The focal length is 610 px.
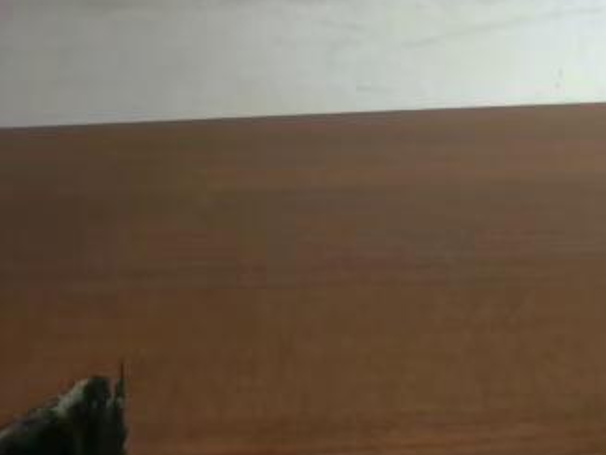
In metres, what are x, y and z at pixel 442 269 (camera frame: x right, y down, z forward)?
(0.092, 0.028, 0.389)

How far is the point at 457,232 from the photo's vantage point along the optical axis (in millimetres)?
422

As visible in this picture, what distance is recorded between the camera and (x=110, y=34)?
61.3 cm

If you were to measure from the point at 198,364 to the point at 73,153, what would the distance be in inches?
13.68

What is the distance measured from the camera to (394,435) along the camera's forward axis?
290 mm

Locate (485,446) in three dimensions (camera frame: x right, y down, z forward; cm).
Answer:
(8.5, 10.2, 27.3)

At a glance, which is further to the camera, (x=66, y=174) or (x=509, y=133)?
(x=66, y=174)

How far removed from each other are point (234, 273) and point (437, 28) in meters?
0.31

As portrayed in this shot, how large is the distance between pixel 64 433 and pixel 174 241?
1.258 ft

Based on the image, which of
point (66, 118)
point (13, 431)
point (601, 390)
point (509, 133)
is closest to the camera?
point (13, 431)

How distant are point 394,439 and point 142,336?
170 millimetres

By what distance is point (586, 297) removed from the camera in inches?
13.52

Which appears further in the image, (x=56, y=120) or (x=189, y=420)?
(x=56, y=120)

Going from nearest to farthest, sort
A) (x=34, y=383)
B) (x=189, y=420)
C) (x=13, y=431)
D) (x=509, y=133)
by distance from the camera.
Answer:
(x=13, y=431) → (x=189, y=420) → (x=34, y=383) → (x=509, y=133)

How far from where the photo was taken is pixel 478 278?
0.37 m

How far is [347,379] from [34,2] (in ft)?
1.60

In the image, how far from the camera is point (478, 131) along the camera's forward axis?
55.1cm

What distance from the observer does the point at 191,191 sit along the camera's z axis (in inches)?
20.89

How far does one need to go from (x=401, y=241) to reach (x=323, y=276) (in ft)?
0.20

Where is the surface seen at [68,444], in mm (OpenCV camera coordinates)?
(-31, 29, 89)

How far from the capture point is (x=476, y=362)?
31.6 cm

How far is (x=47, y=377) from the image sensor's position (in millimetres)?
367
